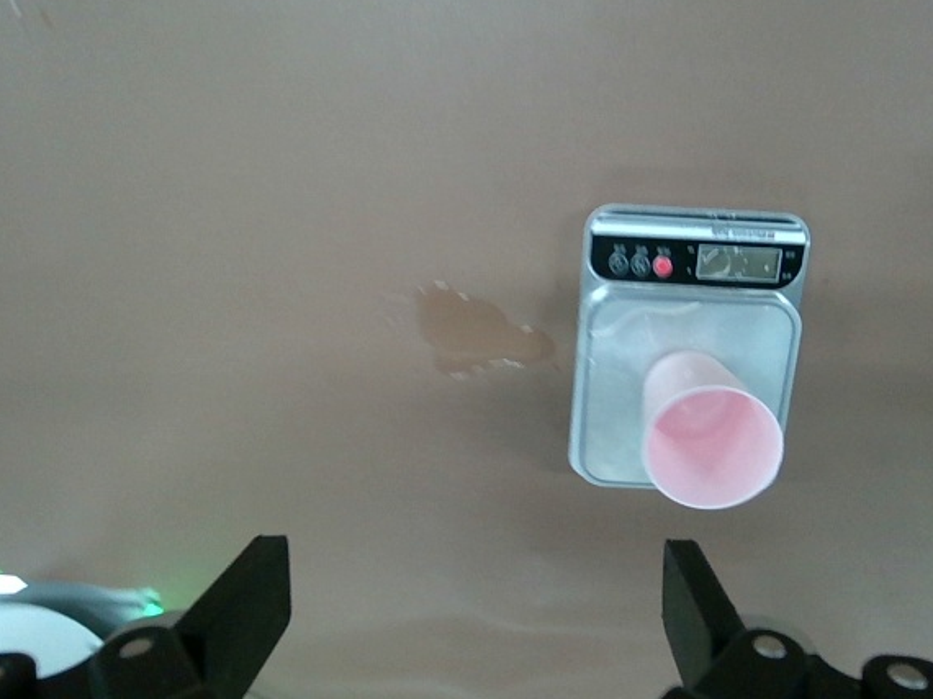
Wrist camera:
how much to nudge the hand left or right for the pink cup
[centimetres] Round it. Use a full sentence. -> In the left-right direction, the pink cup is displaced from the claw by 12 cm right.
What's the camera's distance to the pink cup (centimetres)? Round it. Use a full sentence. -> The camera's distance to the pink cup comes out to 36 cm.
